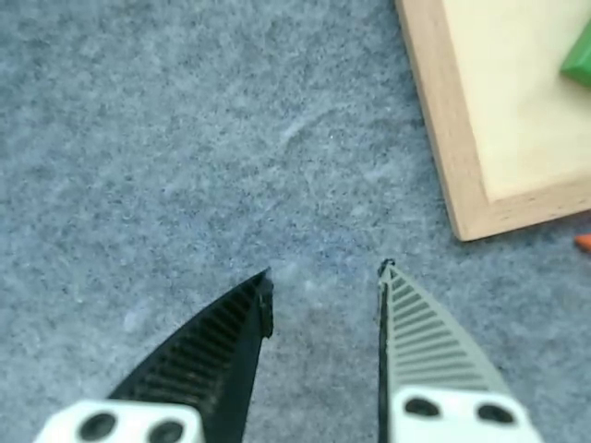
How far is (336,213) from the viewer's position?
0.129 meters

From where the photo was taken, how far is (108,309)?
0.143 m

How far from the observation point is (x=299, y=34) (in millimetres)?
119

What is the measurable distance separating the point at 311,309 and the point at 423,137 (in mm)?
64

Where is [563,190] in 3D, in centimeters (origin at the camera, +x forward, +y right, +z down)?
(11.4, 7.3, -0.9)

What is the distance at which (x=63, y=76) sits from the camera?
0.127 metres

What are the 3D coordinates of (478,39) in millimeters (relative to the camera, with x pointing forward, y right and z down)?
(113, 49, -49)

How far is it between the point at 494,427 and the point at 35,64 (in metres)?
0.151

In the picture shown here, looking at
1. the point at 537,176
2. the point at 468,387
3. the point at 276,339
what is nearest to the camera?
the point at 468,387

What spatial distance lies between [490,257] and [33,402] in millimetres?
169

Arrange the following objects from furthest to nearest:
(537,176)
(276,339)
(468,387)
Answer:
(276,339)
(537,176)
(468,387)

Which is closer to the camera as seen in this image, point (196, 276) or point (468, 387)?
point (468, 387)

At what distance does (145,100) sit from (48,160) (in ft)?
0.125

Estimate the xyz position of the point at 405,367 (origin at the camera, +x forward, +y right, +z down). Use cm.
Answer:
(8.1, 2.1, 2.8)

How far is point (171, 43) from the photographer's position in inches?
4.83

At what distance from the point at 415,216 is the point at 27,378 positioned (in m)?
0.149

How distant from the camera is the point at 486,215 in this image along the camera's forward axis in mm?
117

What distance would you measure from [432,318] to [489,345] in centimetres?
5.1

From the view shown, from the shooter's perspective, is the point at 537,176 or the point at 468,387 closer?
the point at 468,387

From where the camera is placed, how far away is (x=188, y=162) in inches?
5.10

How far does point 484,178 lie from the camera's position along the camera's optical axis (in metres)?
0.119

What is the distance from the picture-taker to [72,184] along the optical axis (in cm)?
13.5
